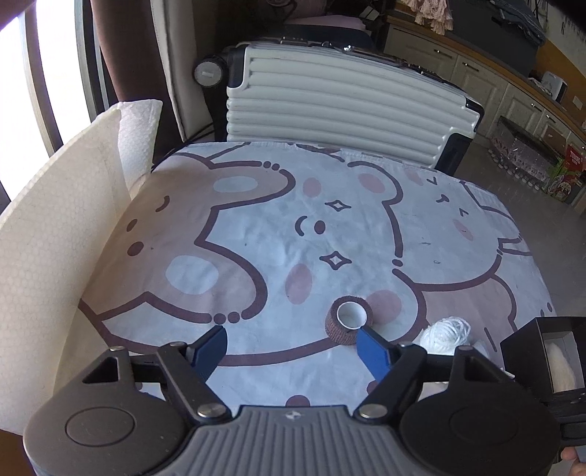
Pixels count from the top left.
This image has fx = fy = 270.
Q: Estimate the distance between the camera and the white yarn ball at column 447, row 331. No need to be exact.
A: 0.22 meters.
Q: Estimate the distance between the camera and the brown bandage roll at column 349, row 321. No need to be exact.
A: 0.25 meters.
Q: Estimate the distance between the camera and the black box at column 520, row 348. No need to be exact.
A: 0.23 meters.
